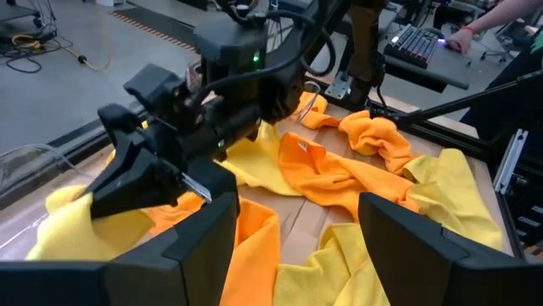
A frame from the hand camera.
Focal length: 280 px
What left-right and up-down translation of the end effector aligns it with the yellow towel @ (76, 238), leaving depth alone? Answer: 166 millimeters to the left, then 79 millimeters down
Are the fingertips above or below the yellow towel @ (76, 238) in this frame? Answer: Above
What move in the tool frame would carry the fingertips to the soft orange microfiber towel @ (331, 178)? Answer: 91 millimeters to the right, then 149 millimeters down, then 351 millimeters forward
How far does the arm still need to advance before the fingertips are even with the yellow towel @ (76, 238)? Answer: Approx. 82 millimeters
